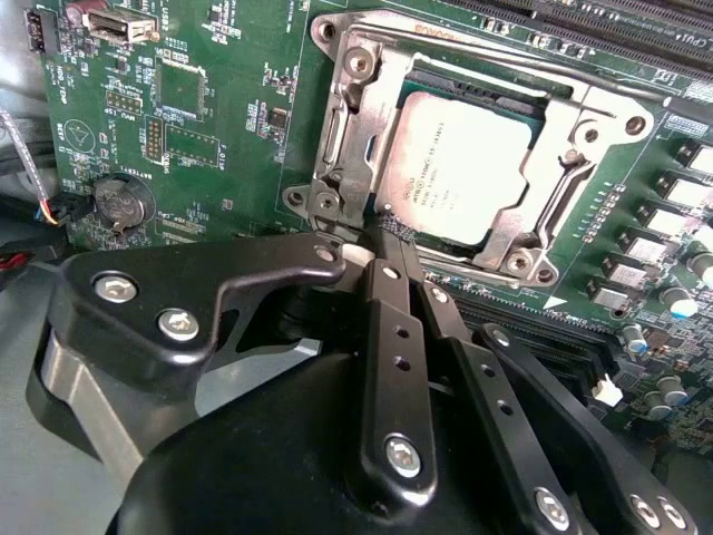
Operator: Can you tell me whether the green motherboard at x=213, y=123 or the spot at x=474, y=104 is closer to the camera? Format: JSON
Robot: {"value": "spot at x=474, y=104"}
Operator: Estimate depth: the silver cpu cover at x=547, y=213. Measure in millimeters. Format: JSON
Robot: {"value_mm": 141}
Operator: Can the camera see the round coin battery right now? Format: JSON
Robot: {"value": true}
Operator: whats closer to the camera the spot at x=160, y=438 or the spot at x=167, y=202
Format: JSON
Robot: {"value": "spot at x=160, y=438"}
